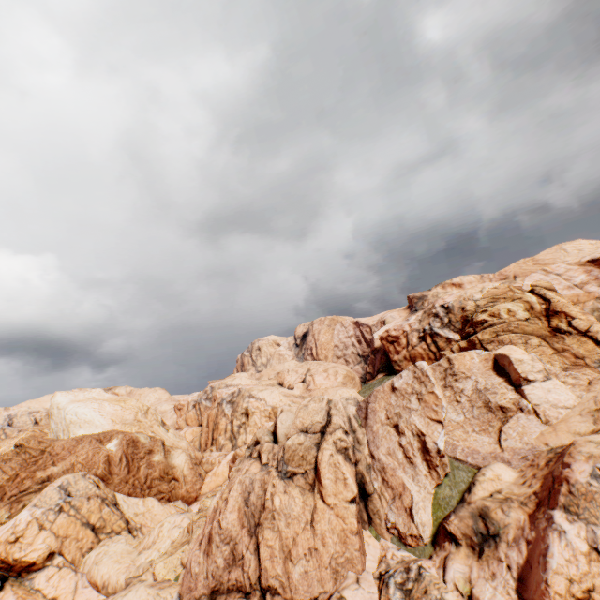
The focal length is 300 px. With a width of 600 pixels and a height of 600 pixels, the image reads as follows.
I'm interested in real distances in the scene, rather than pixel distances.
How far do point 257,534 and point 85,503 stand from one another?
24.0 m

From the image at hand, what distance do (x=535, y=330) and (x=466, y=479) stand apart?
35.0 ft

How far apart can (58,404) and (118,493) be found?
23.2 metres

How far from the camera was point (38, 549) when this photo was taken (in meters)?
25.2

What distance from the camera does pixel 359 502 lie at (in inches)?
640

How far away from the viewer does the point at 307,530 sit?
15.1 meters

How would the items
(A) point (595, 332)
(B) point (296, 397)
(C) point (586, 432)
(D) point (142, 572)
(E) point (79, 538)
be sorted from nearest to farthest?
(C) point (586, 432) → (A) point (595, 332) → (D) point (142, 572) → (E) point (79, 538) → (B) point (296, 397)

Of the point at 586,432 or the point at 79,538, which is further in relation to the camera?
the point at 79,538

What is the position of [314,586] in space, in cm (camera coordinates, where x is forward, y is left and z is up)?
(1368, -66, -1306)

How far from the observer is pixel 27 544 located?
83.0 ft

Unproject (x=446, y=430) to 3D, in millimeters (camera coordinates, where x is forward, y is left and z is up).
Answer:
(17047, -8337, -7431)

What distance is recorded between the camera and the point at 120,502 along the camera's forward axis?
3400 centimetres

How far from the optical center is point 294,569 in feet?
47.4

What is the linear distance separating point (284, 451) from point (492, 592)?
11220 millimetres

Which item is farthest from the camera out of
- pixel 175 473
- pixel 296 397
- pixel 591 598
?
pixel 296 397

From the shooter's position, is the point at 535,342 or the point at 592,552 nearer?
the point at 592,552

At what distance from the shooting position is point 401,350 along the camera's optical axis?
75.2 metres

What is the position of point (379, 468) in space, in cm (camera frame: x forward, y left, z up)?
(1692, -447, -949)

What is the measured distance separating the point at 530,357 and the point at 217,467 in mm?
47674

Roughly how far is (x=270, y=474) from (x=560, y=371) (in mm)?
17209

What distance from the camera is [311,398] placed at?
20266 millimetres

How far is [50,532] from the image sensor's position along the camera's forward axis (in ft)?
86.6

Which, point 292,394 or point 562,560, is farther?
point 292,394
